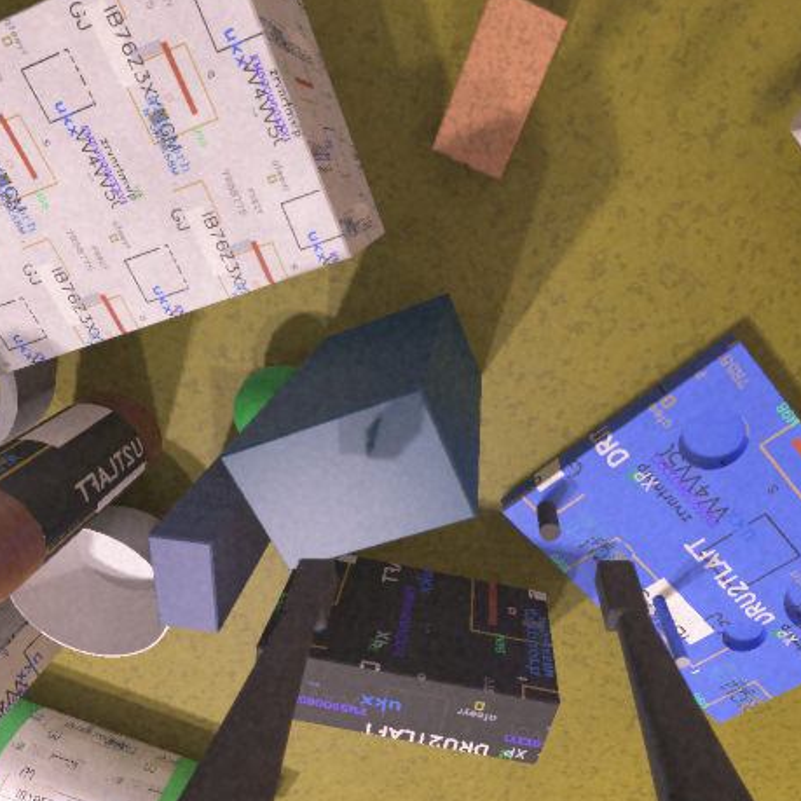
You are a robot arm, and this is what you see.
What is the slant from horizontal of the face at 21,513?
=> 90 deg.
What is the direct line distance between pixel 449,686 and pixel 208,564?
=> 11.5cm.
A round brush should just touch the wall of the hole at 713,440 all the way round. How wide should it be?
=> 3.1cm.
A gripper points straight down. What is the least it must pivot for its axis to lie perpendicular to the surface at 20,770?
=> 58 deg.
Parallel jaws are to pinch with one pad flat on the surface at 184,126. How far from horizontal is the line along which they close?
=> 90 deg.
